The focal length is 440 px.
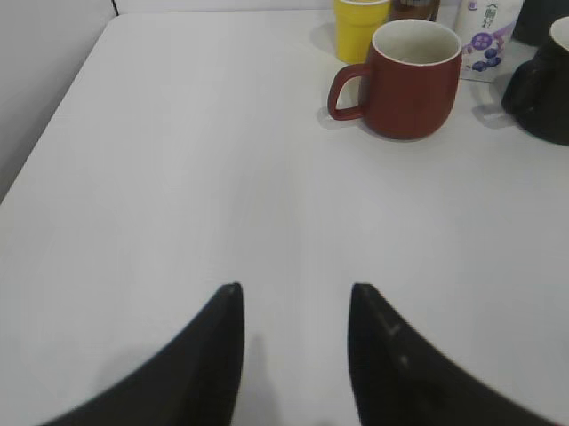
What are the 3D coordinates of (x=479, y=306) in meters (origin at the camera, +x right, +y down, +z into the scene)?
(0.134, 0.075, 0.304)

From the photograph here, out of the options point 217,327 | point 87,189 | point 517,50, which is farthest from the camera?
point 517,50

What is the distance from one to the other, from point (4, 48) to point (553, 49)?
50.0cm

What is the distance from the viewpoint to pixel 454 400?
6.7 cm

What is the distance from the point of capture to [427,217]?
0.357 metres

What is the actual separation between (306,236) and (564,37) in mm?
297

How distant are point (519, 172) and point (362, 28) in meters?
0.219

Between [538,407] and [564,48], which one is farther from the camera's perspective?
[564,48]

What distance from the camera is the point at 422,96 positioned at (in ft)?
1.260

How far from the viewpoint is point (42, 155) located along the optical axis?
0.422 m

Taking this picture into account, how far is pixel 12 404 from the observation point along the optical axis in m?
0.271

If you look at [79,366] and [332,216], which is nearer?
[79,366]

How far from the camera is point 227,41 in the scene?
55.3cm

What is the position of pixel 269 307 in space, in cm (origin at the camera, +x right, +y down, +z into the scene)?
(-1.0, 7.7, 30.9)

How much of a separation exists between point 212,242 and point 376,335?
26.9cm

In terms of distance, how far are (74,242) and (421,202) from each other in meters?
0.285

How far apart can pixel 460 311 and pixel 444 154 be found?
159mm

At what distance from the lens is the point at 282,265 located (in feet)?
1.085

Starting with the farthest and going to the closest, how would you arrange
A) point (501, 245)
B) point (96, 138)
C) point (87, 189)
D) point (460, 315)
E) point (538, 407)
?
point (96, 138) → point (87, 189) → point (501, 245) → point (460, 315) → point (538, 407)

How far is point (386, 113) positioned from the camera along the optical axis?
407 mm

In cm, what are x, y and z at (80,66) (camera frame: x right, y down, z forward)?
(-25.1, -16.3, 54.3)

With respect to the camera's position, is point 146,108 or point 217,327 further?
point 146,108

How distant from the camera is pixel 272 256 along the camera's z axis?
1.106 feet
